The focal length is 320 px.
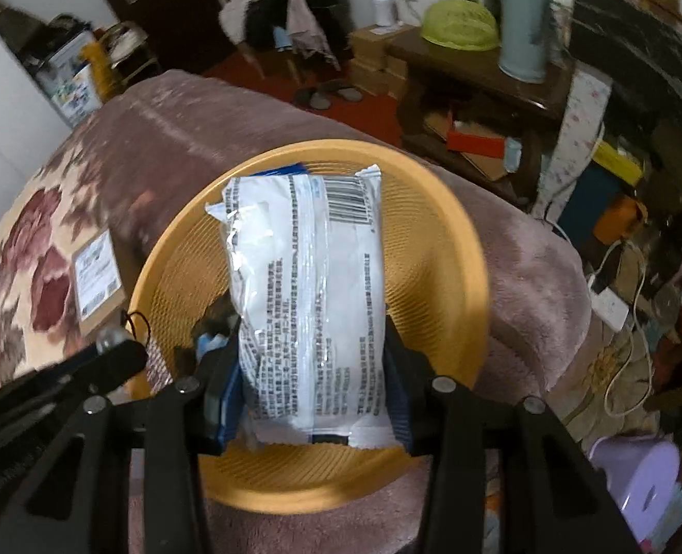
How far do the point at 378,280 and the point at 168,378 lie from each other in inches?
8.59

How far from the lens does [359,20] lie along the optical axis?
121.8cm

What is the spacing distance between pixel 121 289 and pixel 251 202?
0.305 meters

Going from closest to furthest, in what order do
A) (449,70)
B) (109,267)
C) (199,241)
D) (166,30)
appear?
1. (199,241)
2. (109,267)
3. (449,70)
4. (166,30)

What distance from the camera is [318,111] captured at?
1304 mm

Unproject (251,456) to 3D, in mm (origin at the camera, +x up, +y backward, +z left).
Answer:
(-130, -194, 60)

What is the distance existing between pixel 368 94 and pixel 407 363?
1.490 meters

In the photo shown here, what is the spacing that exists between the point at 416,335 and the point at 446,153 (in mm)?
927

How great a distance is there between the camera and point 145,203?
1.459 ft

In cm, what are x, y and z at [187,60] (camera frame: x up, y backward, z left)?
(153.2, -166.6, 106.7)

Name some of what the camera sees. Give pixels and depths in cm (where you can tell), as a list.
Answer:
- basket (437, 281): 21.1 cm
- blue wrapper (283, 175)
- white packet (309, 312): 8.9 cm

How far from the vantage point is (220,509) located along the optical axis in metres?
0.227

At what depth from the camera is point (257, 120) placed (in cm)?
48.0

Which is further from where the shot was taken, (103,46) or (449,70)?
(103,46)

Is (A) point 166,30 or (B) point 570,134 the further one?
(A) point 166,30

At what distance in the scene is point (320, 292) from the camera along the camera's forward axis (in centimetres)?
9.1

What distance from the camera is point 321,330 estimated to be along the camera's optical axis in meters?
0.089

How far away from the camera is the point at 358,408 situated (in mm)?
90
